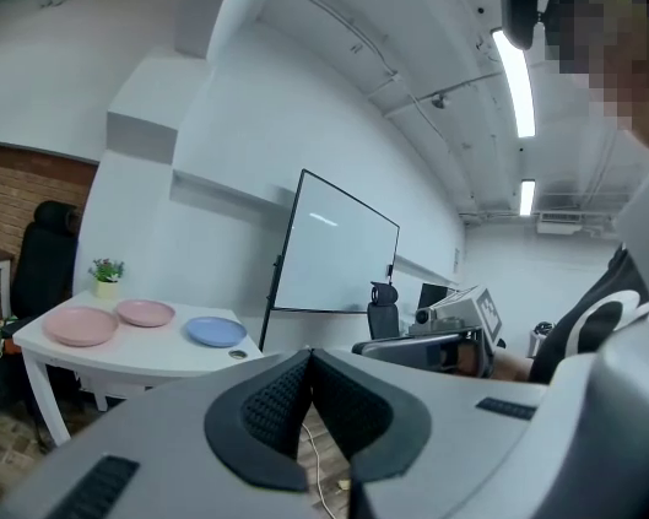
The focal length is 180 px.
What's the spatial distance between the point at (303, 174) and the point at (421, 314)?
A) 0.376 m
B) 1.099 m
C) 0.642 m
B) 1.099 m
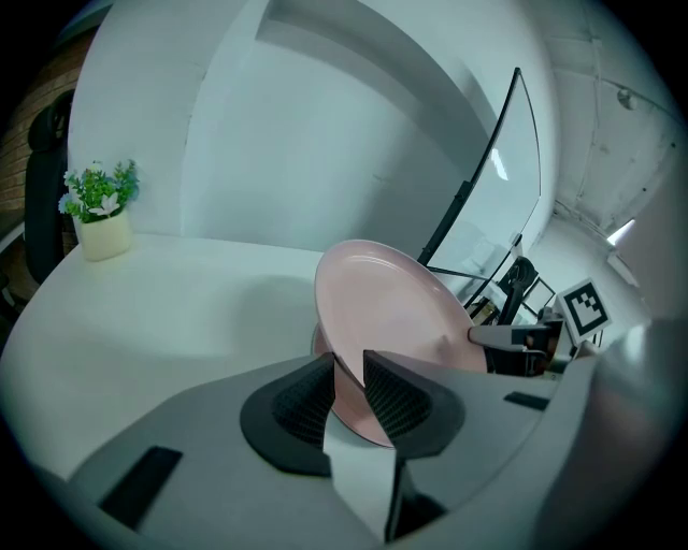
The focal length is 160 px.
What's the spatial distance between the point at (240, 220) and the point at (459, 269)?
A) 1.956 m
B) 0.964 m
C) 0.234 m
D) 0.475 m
B) 0.964 m
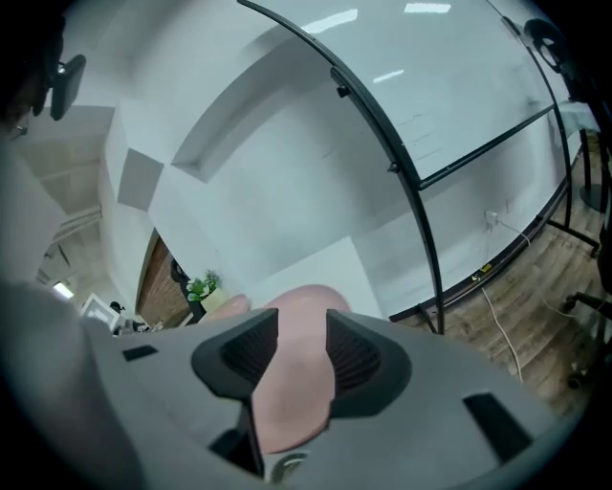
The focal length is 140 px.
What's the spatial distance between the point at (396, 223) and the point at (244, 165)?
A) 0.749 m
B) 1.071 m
A) 0.749 m
